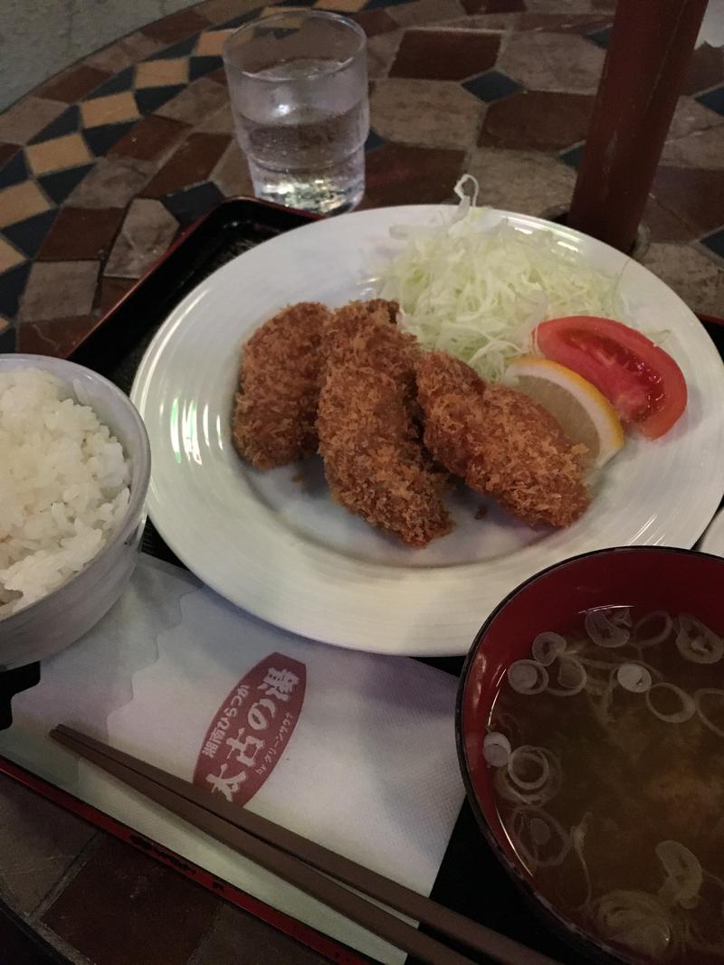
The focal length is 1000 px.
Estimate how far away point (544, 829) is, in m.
0.254
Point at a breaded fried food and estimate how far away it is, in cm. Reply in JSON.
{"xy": [376, 427], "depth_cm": 36.5}
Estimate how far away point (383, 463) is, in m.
0.355
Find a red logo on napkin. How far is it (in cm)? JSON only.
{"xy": [252, 729], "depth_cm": 30.1}
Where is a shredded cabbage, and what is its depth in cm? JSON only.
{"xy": [488, 285], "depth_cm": 42.1}
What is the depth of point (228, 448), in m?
0.372
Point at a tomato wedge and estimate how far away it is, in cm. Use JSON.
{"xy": [620, 369], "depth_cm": 36.7}
